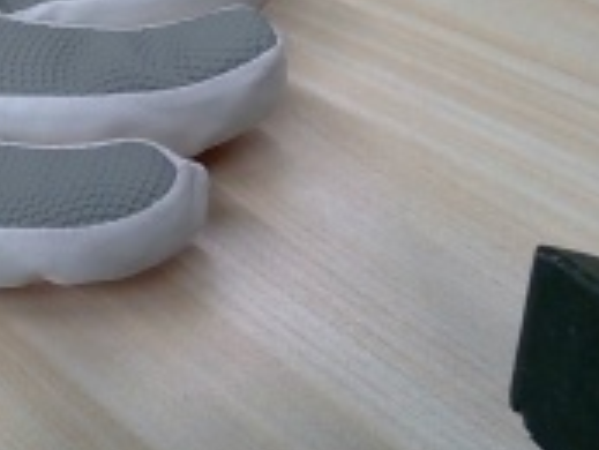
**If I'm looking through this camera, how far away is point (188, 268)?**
14.9 centimeters

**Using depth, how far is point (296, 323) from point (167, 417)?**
3.0 centimeters

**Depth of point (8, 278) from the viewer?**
12.7 centimeters

